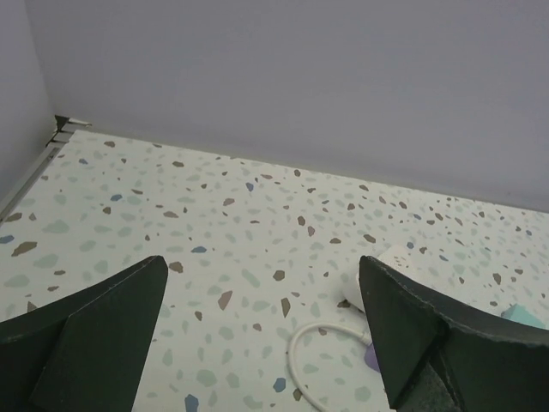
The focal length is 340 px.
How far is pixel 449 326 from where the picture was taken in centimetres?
7.4

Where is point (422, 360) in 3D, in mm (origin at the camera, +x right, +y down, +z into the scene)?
(37, 39, 85)

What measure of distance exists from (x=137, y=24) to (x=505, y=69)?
22.59 inches

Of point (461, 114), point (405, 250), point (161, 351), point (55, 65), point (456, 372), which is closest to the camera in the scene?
point (456, 372)

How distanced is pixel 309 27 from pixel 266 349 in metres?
0.439

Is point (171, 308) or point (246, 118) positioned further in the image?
point (246, 118)

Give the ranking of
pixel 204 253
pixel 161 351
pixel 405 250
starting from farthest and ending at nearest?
1. pixel 405 250
2. pixel 204 253
3. pixel 161 351

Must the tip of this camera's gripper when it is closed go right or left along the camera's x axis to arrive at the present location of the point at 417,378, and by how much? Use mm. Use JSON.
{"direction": "right", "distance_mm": 45}

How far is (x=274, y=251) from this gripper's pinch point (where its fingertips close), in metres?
0.319

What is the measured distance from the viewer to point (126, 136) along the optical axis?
0.578m

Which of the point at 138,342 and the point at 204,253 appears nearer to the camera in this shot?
the point at 138,342

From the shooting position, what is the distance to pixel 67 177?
474 mm

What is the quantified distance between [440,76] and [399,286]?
54.4cm

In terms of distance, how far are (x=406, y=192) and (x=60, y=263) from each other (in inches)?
22.38

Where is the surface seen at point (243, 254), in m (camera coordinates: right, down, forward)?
(-0.049, 0.061, 0.449)

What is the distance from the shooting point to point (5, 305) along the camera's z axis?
335 mm

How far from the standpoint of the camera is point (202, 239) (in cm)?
45.1

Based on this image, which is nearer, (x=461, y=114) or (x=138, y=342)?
(x=138, y=342)

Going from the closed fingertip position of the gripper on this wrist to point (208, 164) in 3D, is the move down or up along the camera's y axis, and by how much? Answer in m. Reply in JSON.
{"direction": "up", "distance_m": 0.099}

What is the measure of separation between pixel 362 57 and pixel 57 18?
450 mm

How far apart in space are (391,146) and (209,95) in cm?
34.6

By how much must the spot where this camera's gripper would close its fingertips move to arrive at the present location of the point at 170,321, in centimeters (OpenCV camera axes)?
(-11.1, 9.8, 21.4)

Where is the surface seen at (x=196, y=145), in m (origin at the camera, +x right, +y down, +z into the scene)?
(-0.152, -0.115, 0.611)

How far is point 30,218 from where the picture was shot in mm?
412

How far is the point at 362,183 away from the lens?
2.076 ft

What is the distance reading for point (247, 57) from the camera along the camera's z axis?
0.513m

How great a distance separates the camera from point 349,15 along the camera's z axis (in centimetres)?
47.2
